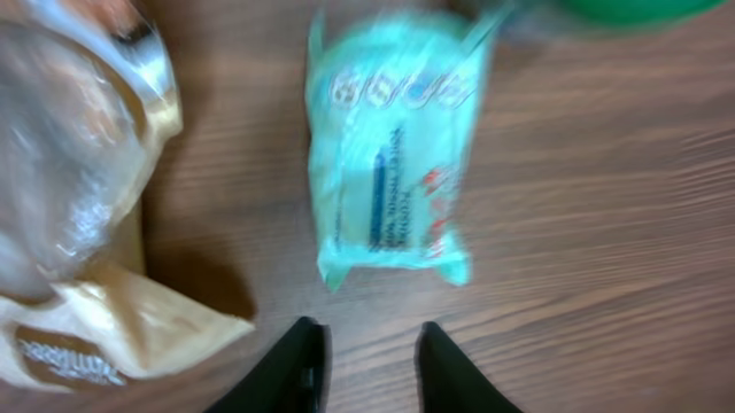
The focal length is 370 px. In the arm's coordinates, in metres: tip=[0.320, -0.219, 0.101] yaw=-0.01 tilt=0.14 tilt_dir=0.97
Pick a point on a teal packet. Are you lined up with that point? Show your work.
Teal packet: at (396, 78)
Where the gripper would land: (353, 221)
Offset right in the image ~ 0.019 m
Offset up in the image ~ 0.063 m
Image right, in the arm's axes = (cos(yaw), sin(yaw)) = (cos(-0.01), sin(-0.01)) = (1.000, -0.010)
Image up, in the arm's axes = (-sin(yaw), cos(yaw)) = (0.010, 1.000)
Move = offset right * image right + offset up * image up = 0.019 * (1.000, -0.010) + 0.063 * (0.010, 1.000) = (0.020, 0.063) m
Target = tip + move = (0.320, -0.219) + (0.020, 0.063) = (0.340, -0.156) m
Distance to move = sqrt(0.020**2 + 0.063**2) = 0.066 m
Lined up (within 0.02 m)? 0.066 >= 0.02, so no
